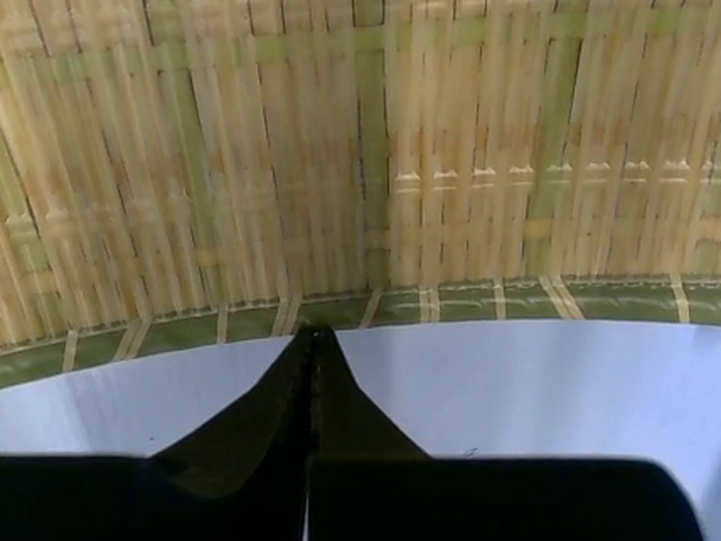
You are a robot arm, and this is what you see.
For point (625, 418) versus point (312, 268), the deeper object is point (625, 418).
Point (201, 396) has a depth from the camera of 159mm.
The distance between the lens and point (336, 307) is 142mm.
